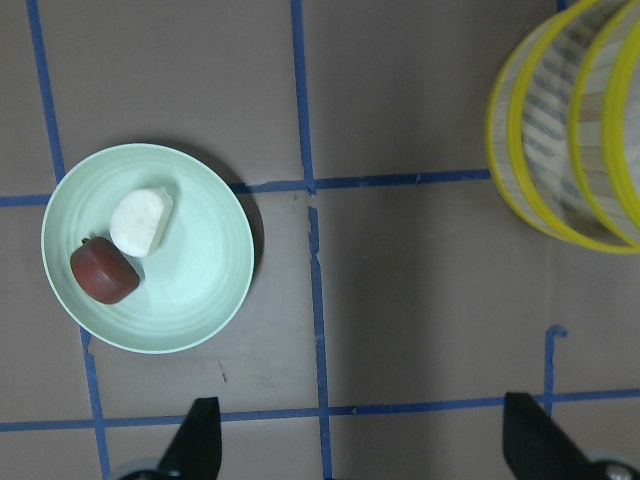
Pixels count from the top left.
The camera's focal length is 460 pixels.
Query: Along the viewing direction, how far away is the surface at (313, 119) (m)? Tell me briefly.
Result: Depth: 0.446 meters.
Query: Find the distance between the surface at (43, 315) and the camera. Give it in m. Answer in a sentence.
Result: It's about 0.478 meters away.
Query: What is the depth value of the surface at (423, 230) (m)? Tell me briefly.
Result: Estimated at 0.467 meters.
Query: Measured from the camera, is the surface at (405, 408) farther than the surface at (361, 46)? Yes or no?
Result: Yes
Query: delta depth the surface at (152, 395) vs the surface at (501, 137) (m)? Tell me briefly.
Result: About 0.095 meters further away.
